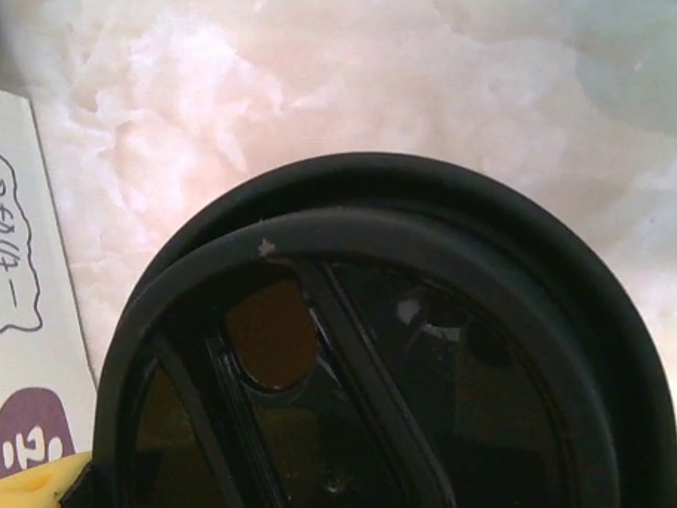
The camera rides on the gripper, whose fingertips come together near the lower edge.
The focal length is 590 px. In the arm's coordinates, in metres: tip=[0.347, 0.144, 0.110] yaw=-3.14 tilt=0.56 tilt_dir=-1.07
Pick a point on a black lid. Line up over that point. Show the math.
Black lid: pixel (386, 400)
Where the gripper would land: (375, 487)
Error right in the image ≈ 0.007 m
Error up in the image ≈ 0.017 m
Image right, in the arm's axes = (cos(yaw), sin(yaw)) = (cos(-3.14), sin(-3.14)) = (-1.000, -0.002)
Image up, in the arm's axes = (-sin(yaw), cos(yaw)) = (0.002, -1.000)
Move = error right · image right + error up · image up = 0.007 · (-1.000, -0.002) + 0.017 · (0.002, -1.000) = (-0.007, -0.017) m
New position = tip + move = (0.347, 0.144) + (-0.007, -0.017) = (0.340, 0.127) m
Distance to move = √((-0.007)² + (-0.017)²) = 0.018 m
Lined up already (within 0.02 m)? 0.018 < 0.02, so yes
